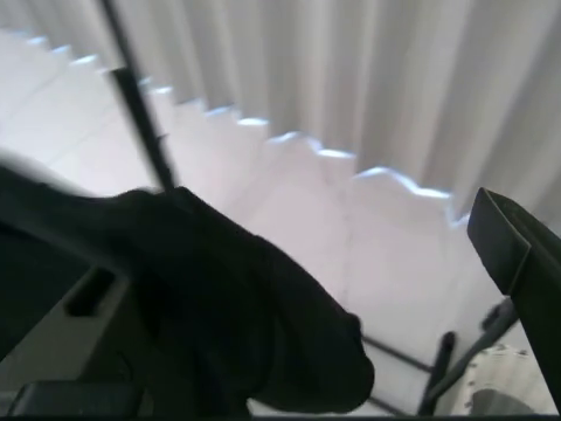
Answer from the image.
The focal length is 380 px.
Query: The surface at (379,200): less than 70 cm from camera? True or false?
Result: False.
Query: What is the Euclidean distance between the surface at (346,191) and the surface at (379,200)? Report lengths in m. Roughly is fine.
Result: 0.13
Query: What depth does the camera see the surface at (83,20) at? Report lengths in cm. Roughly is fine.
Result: 172
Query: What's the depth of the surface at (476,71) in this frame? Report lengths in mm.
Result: 908
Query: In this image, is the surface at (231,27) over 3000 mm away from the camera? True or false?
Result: False.
